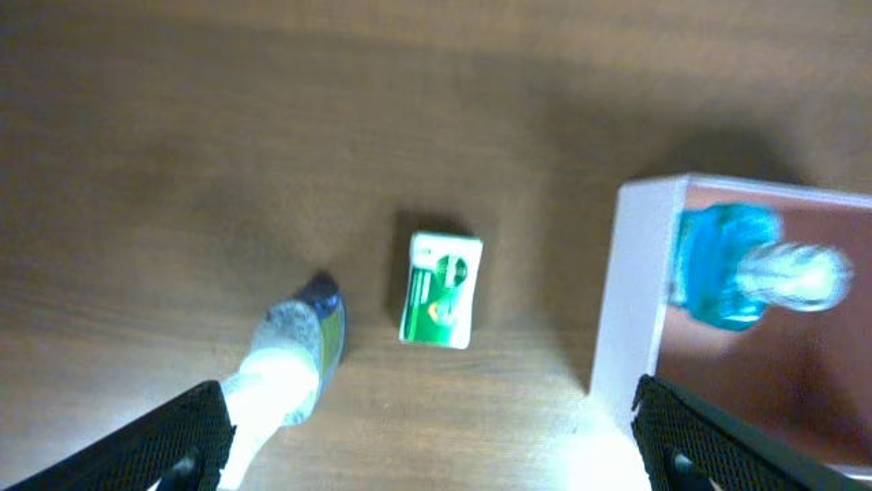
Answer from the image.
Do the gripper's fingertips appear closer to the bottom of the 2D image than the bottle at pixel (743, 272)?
Yes.
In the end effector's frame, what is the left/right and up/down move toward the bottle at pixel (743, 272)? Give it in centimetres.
Move 17.0cm right and 4.8cm down.
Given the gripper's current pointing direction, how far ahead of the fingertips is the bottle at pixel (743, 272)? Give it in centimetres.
It's 14.2cm.
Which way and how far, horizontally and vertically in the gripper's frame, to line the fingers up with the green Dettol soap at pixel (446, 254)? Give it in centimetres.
Move the gripper 0.7cm right and 8.9cm down.
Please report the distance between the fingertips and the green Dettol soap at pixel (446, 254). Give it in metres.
My estimate: 0.260m.
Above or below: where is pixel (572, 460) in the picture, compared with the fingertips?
Pixel (572, 460) appears below the fingertips in the picture.
